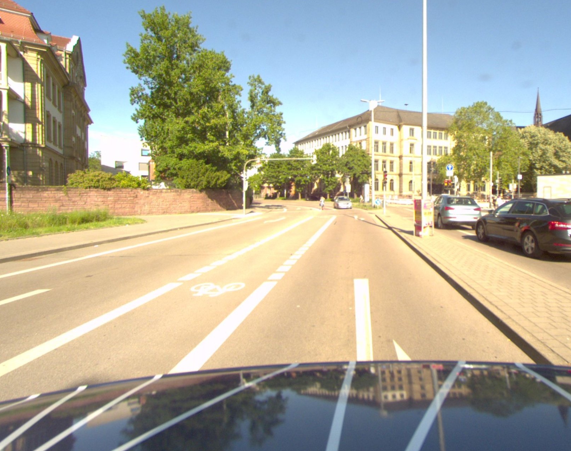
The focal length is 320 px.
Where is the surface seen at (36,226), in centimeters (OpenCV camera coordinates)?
(-1063, -7, 1707)

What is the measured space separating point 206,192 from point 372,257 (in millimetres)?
27683

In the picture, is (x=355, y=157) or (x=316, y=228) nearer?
(x=316, y=228)

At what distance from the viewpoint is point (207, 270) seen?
829 centimetres

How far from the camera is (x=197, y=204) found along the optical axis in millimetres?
33280

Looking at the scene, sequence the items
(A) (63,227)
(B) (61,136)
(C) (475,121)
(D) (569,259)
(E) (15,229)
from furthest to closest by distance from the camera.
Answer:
(C) (475,121)
(B) (61,136)
(A) (63,227)
(E) (15,229)
(D) (569,259)

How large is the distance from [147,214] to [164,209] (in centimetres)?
147

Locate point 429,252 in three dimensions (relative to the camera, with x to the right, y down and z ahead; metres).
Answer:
(3.84, 0.74, 8.05)

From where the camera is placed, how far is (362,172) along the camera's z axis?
231 feet

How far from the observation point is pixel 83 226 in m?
17.3

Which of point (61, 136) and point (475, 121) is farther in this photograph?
point (475, 121)

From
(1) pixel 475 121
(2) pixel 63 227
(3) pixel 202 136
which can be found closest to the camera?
(2) pixel 63 227

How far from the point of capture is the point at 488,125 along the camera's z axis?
2117 inches

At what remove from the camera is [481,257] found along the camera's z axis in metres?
7.72

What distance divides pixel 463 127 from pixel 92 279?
214ft

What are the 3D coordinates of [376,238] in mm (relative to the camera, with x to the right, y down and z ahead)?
(3677, 513, 12368)

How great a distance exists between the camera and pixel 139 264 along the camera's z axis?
9.75m

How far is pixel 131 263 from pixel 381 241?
7.63 metres

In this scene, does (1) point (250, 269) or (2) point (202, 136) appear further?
(2) point (202, 136)

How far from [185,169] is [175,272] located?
26.2 metres

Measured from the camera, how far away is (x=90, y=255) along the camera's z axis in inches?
472

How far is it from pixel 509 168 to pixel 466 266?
61375 mm

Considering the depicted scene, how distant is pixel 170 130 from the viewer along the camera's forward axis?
38629mm
